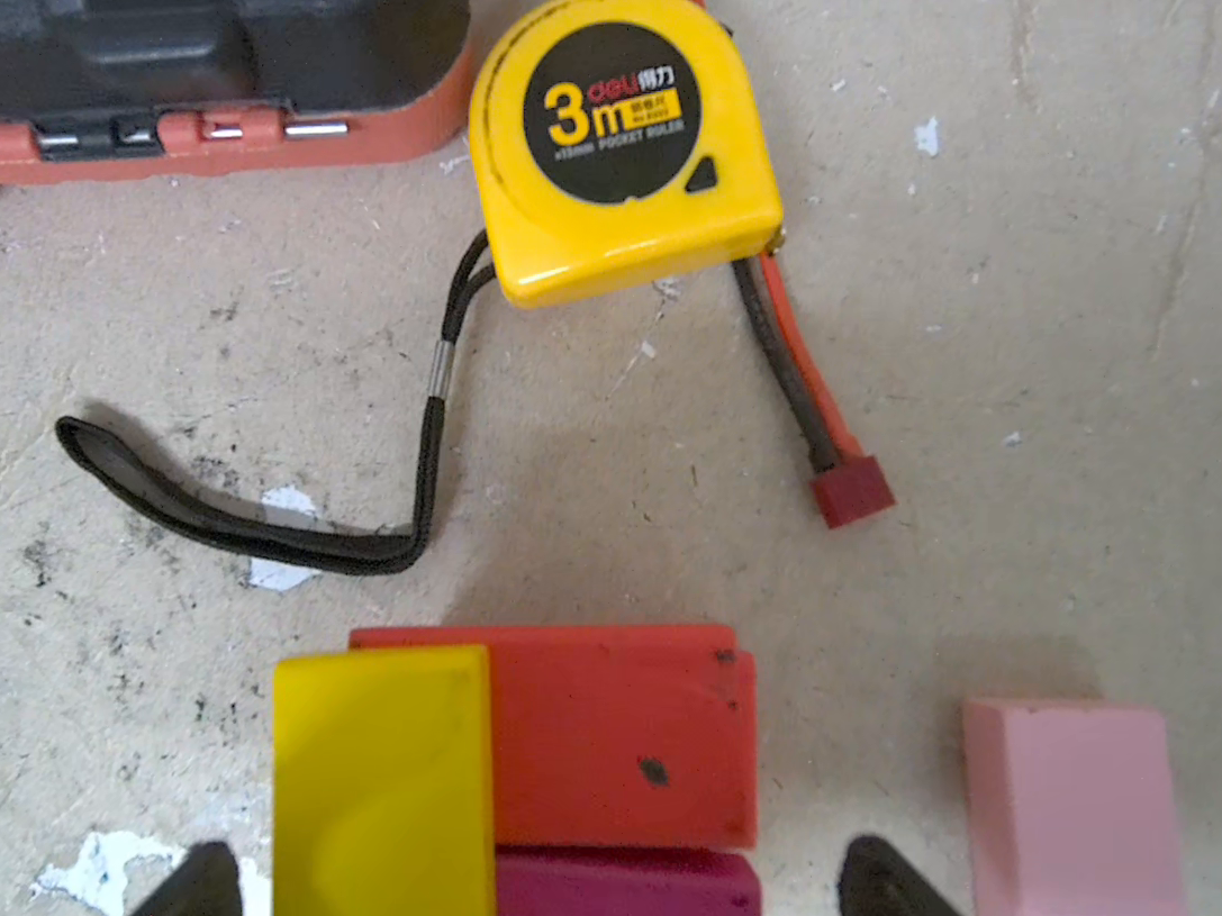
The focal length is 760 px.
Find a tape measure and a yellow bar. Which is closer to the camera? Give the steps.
Tape measure: pixel (616, 128), depth ≈ 14.9 cm
Yellow bar: pixel (383, 718), depth ≈ 10.2 cm
Comparison: 10.2 < 14.9
Answer: yellow bar
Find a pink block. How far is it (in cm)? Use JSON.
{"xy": [1080, 905], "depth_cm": 13.4}
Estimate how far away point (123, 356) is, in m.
0.175
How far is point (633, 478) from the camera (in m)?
0.164
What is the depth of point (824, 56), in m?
0.177
